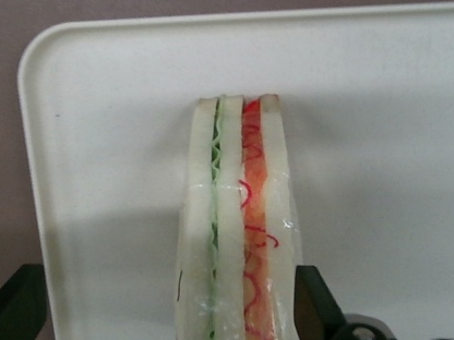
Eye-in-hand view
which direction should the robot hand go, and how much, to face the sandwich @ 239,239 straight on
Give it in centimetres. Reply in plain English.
That's 2.7cm right and 0.5cm up.

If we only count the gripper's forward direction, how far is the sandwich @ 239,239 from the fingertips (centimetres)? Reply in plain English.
1.9cm.

